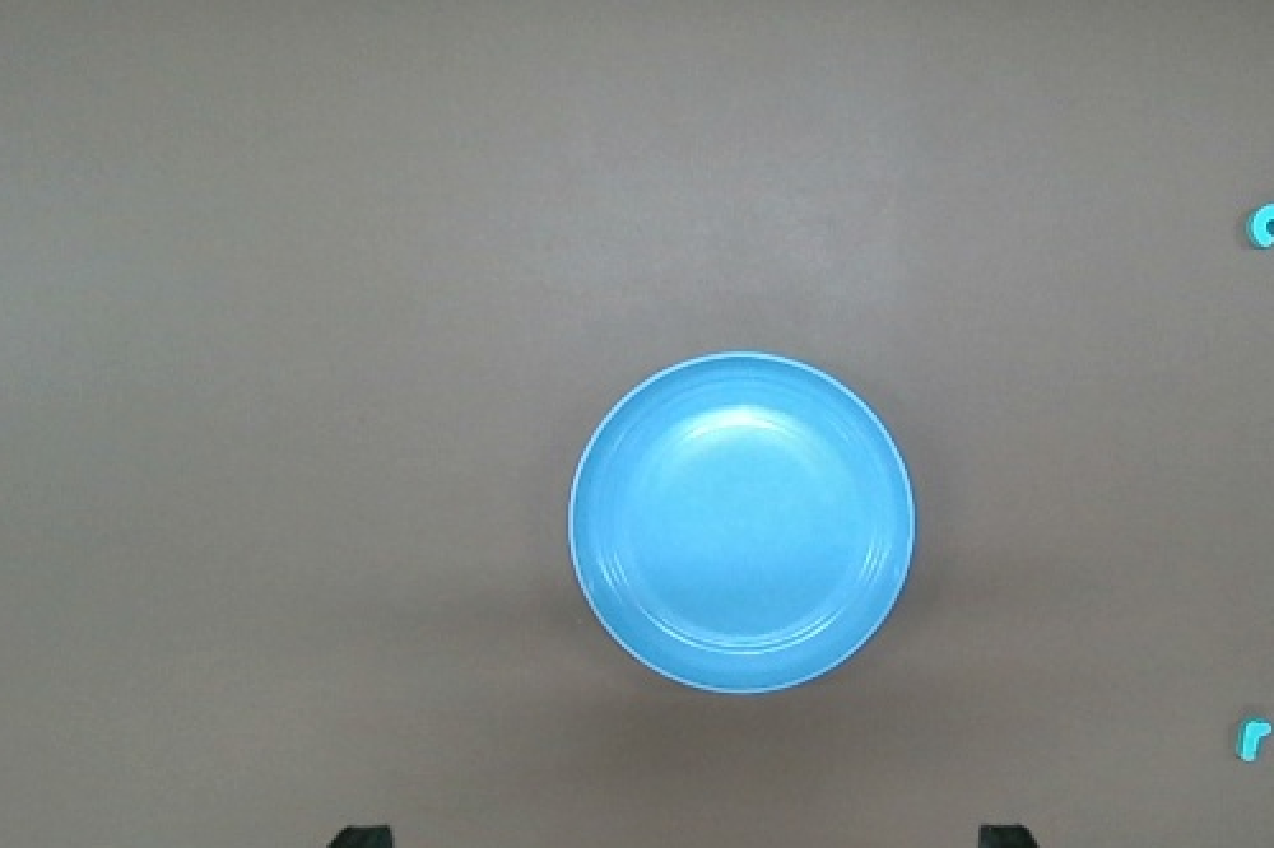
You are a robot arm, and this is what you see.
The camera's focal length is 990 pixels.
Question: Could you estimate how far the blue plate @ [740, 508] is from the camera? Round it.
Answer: It's 0.58m away.

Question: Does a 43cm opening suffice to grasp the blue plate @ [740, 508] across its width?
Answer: yes

